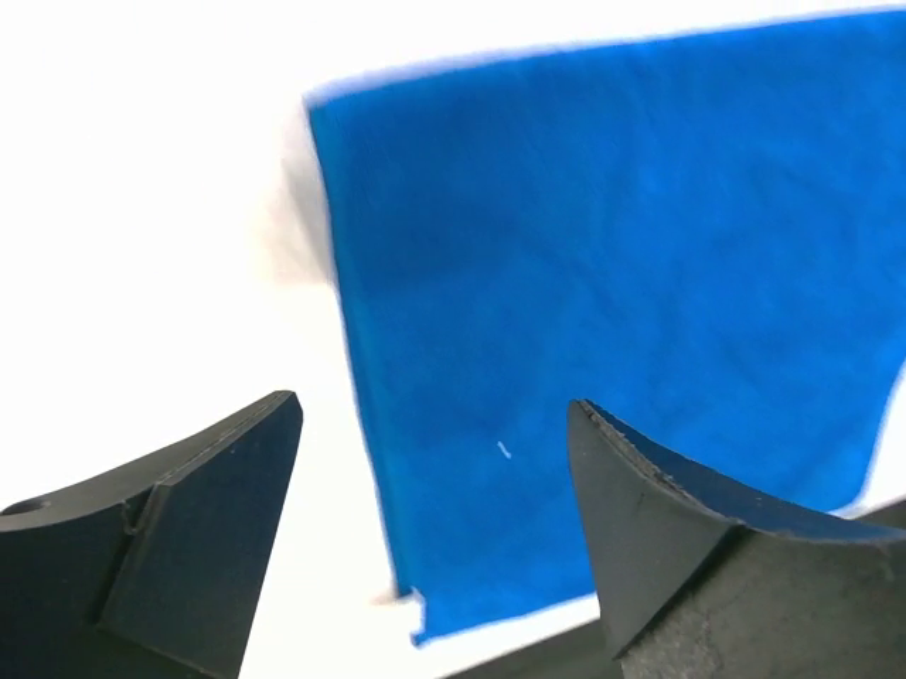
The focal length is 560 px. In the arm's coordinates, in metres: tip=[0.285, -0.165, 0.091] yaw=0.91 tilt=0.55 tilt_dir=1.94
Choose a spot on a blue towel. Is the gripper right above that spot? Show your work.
Blue towel: at (649, 229)
Going straight down, the gripper lands at: (385, 319)
Gap right in the picture ~ 0.108 m
Gap up in the picture ~ 0.028 m
Picture right, in the arm's axes = (cos(yaw), sin(yaw)) = (cos(0.91), sin(0.91)) = (0.614, 0.790)
Picture up, in the arm's axes = (-sin(yaw), cos(yaw)) = (-0.790, 0.614)
Move = gap right * picture right + gap up * picture up = 0.108 * (0.614, 0.790) + 0.028 * (-0.790, 0.614) = (0.044, 0.103) m
Target = tip + move = (0.285, -0.165) + (0.044, 0.103) = (0.329, -0.062) m
Length of the move = sqrt(0.044**2 + 0.103**2) = 0.112 m
Lined up (within 0.02 m)? 0.112 >= 0.02, so no
